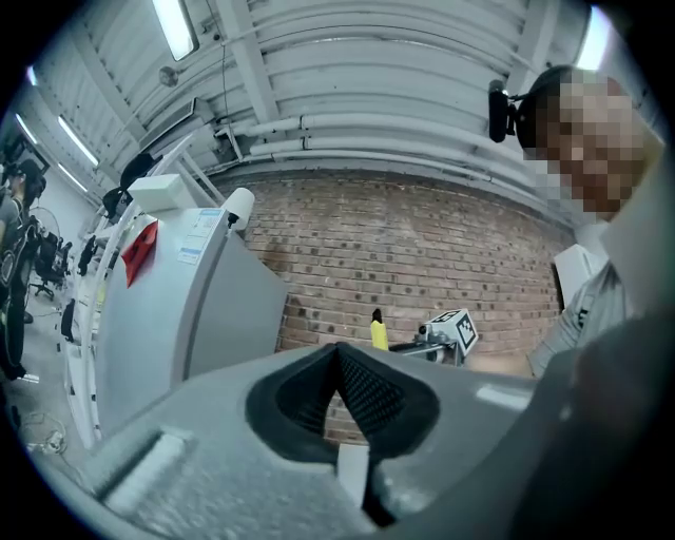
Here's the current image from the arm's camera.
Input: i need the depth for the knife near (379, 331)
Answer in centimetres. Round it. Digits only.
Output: 22
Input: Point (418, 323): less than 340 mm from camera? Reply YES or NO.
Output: NO
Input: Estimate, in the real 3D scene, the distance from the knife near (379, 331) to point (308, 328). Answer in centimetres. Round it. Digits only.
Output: 62
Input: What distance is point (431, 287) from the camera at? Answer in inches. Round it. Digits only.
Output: 31
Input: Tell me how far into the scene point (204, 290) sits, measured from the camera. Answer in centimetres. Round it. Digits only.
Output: 28
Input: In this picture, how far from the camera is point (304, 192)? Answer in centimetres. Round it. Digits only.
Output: 113
